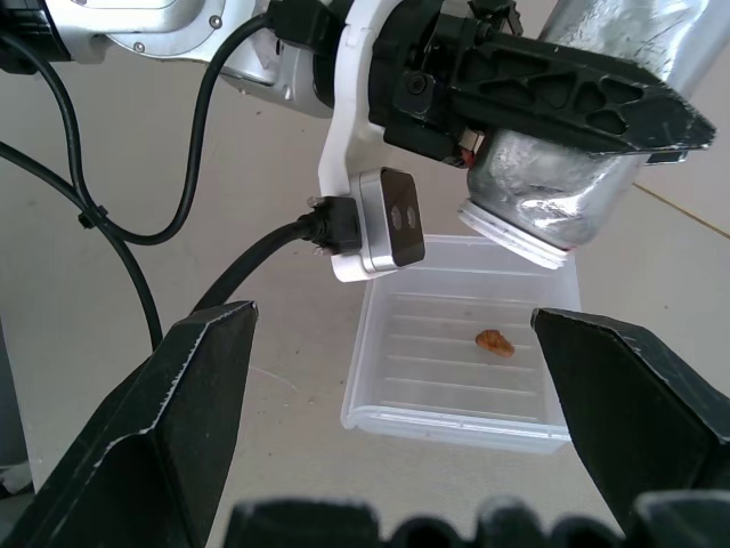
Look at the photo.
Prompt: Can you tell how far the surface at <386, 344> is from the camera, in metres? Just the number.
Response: 0.261

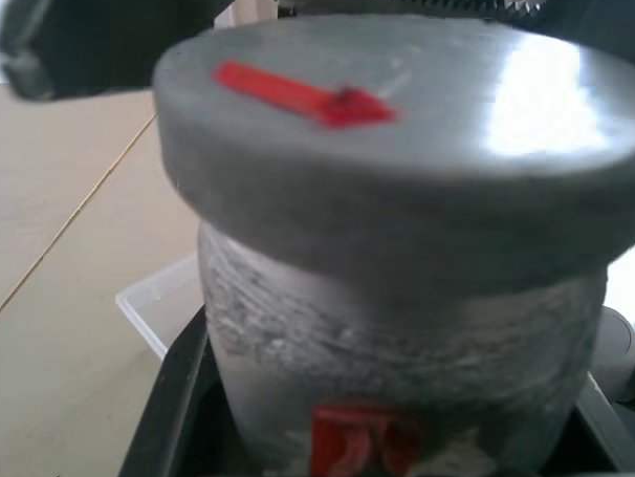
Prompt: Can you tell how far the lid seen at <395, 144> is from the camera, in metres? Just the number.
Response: 0.047

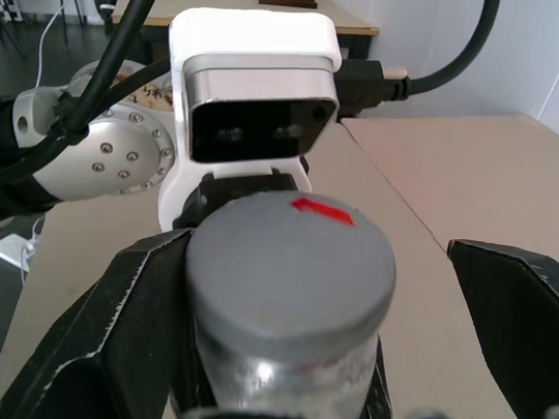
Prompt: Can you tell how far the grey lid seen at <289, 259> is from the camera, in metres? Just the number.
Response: 0.087

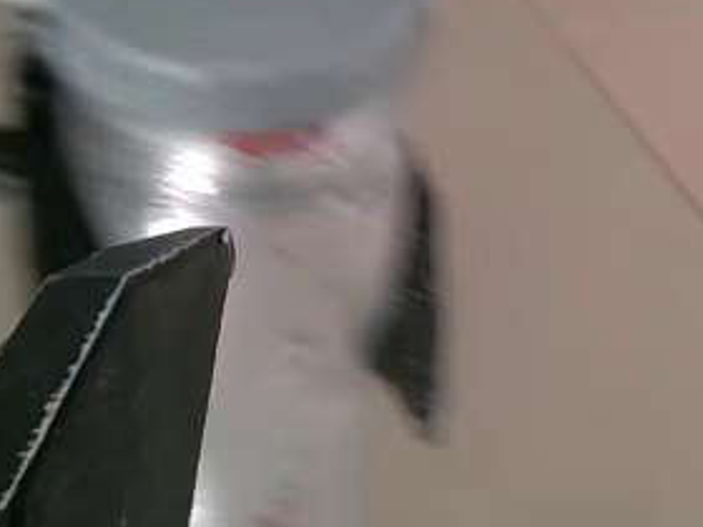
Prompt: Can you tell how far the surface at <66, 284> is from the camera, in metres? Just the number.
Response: 0.080

